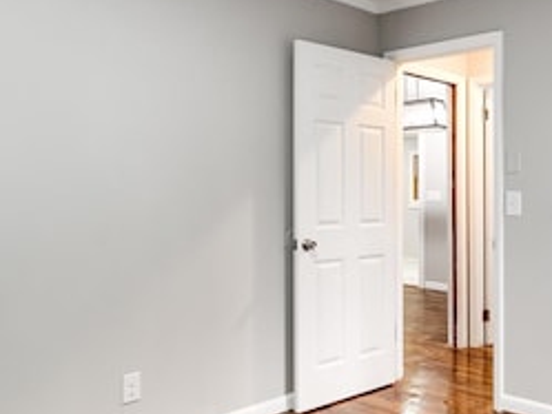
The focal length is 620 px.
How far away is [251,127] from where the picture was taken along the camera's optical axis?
3335mm

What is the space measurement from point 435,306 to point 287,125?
3.78m

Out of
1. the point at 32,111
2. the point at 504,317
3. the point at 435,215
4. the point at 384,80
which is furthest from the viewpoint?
the point at 435,215

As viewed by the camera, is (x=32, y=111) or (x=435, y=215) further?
(x=435, y=215)

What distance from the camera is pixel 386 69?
3.80m

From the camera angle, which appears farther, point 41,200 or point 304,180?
point 304,180

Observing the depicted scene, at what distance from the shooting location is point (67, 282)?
2763 millimetres

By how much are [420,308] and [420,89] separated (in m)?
2.88

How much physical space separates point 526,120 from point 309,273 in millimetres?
1451

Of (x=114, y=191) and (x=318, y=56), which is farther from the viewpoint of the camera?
(x=318, y=56)

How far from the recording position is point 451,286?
15.7 ft

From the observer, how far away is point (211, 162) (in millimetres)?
3186

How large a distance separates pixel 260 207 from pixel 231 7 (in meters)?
1.03

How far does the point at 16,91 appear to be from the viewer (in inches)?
104

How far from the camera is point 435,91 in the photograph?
7.70 metres

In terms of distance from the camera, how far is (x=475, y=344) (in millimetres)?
4715

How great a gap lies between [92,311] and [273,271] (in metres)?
0.97

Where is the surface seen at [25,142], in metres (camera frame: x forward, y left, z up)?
(2.66, 0.93, 0.25)

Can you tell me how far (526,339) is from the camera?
310cm

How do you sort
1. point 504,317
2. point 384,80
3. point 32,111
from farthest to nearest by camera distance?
point 384,80 > point 504,317 > point 32,111

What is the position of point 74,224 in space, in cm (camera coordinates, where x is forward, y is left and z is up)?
(278, 79, -7)

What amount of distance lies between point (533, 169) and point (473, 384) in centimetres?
152

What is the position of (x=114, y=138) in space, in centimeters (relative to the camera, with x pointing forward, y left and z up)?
(287, 66, 30)
